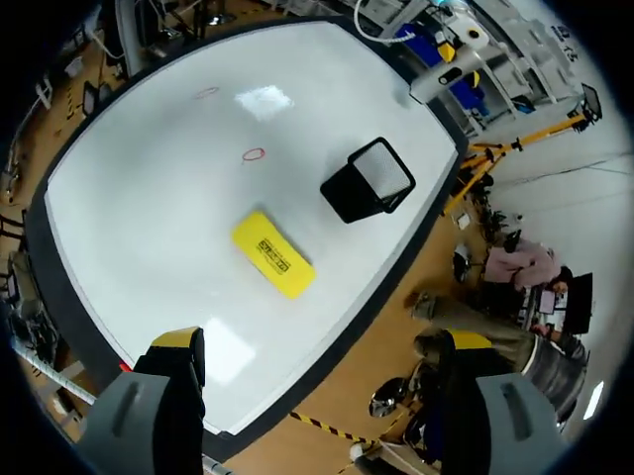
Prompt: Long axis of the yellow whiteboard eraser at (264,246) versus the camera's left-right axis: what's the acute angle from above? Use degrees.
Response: About 46°.

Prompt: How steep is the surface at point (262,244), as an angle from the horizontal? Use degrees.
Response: About 1°.

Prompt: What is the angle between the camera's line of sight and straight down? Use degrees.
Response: About 22°.

